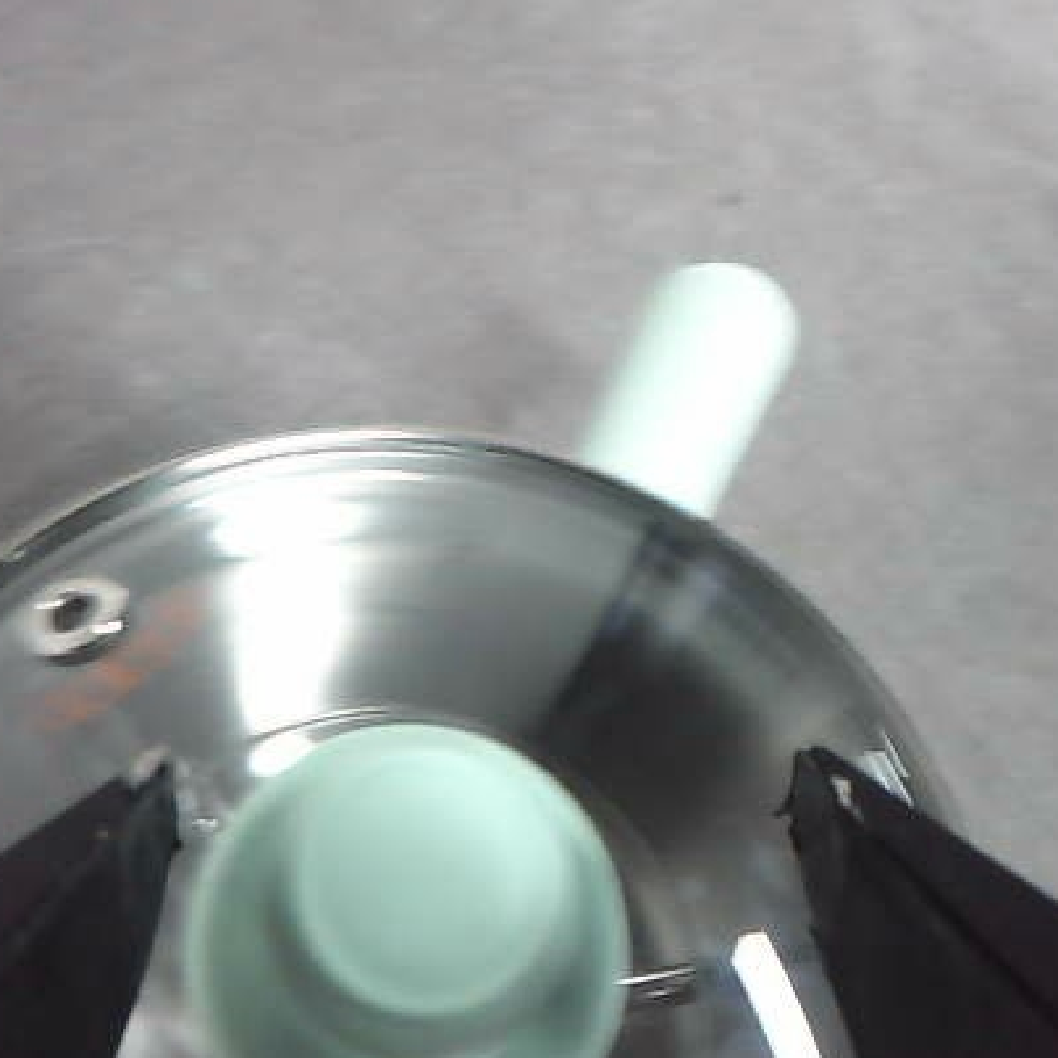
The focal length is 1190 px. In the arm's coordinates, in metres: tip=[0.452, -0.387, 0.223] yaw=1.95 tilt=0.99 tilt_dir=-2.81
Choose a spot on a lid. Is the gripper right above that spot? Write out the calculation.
Lid: pixel (263, 597)
Where the gripper would land: (492, 800)
Gap right in the picture: about -0.032 m
Gap up in the picture: about 0.044 m
Picture right, in the arm's axes = (cos(yaw), sin(yaw)) = (cos(1.95), sin(1.95)) = (-0.370, 0.929)
Picture up, in the arm's axes = (-sin(yaw), cos(yaw)) = (-0.929, -0.370)
Move = gap right * picture right + gap up * picture up = -0.032 * (-0.370, 0.929) + 0.044 * (-0.929, -0.370) = (-0.029, -0.046) m
Goal = tip + move = (0.452, -0.387) + (-0.029, -0.046) = (0.423, -0.433) m
Distance to move = sqrt((-0.029)^2 + (-0.046)^2) = 0.054 m
Lined up (within 0.02 m)? 0.054 >= 0.02, so no
